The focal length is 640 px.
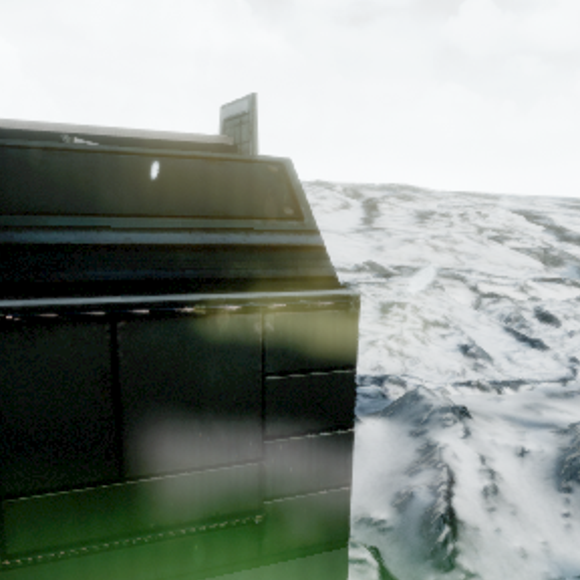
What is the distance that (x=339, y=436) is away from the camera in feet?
14.4

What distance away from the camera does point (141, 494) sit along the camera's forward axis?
3.85 m

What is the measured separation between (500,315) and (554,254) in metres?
8.32

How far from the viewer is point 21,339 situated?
3501mm

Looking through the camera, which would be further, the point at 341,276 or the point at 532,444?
the point at 341,276

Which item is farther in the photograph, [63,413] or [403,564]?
[403,564]

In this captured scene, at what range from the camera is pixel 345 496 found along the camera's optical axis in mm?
4459

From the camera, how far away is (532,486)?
281 inches

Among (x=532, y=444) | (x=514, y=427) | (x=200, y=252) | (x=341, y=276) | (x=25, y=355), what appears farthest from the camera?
(x=341, y=276)

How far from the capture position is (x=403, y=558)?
6030 mm

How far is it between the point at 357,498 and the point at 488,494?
1.46 metres

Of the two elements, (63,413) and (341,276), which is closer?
(63,413)

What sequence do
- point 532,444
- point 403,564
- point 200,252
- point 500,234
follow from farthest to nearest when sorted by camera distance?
point 500,234
point 532,444
point 403,564
point 200,252

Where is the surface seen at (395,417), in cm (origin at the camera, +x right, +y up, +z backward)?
(140, -171, -832)

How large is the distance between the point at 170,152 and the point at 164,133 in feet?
43.3

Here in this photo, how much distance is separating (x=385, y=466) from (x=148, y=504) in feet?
13.5

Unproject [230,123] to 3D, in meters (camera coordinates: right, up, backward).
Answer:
(-1.58, 4.38, -18.48)

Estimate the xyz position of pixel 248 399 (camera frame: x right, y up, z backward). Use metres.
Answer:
(-0.26, -0.72, -4.07)

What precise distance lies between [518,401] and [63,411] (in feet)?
27.0

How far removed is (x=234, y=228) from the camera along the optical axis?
15.1 feet

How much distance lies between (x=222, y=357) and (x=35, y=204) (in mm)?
1513

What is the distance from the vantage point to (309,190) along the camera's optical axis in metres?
32.3

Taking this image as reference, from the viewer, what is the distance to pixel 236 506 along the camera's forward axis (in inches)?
162
